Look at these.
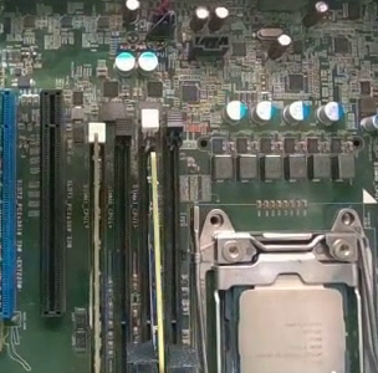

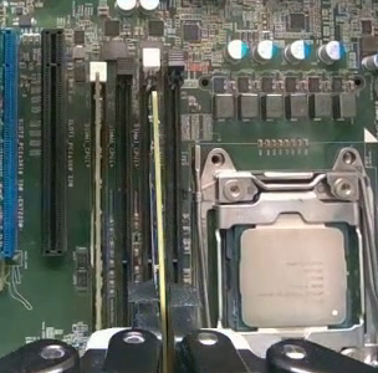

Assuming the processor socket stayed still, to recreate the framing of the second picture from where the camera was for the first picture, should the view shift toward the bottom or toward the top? toward the bottom
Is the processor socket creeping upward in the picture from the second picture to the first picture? no
